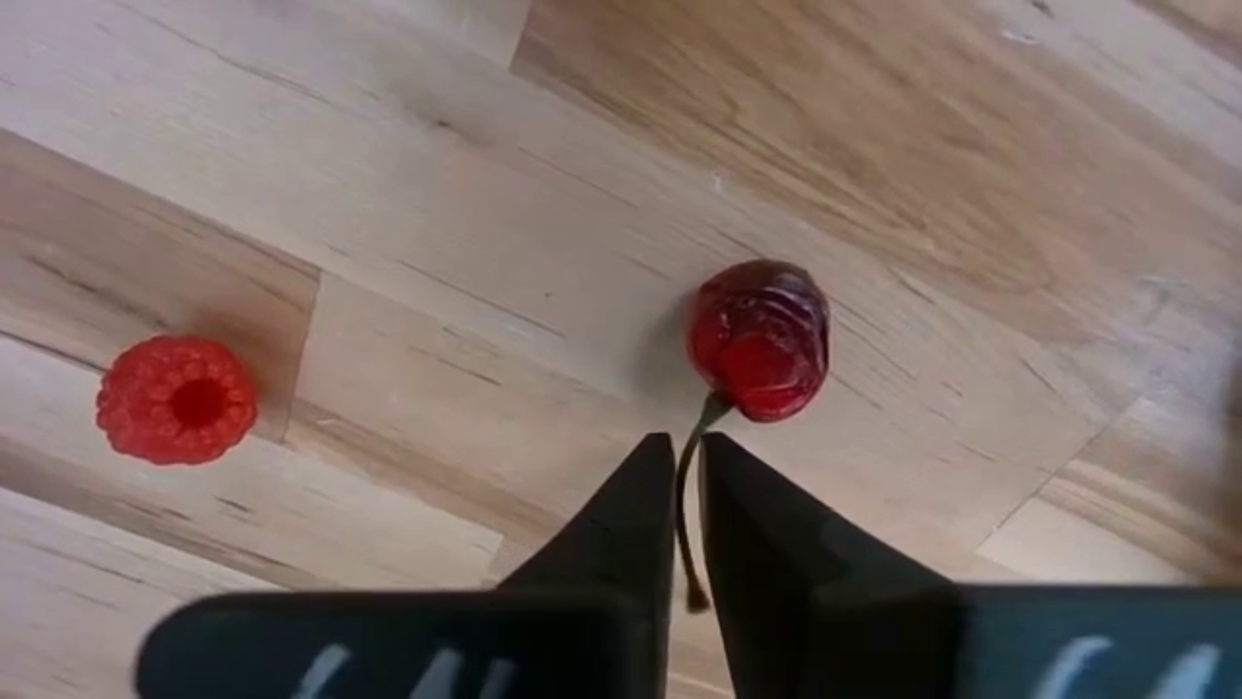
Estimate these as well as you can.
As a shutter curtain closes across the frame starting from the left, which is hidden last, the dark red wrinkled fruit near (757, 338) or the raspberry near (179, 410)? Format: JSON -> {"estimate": "the dark red wrinkled fruit"}
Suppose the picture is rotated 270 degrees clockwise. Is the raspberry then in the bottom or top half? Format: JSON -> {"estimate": "bottom"}
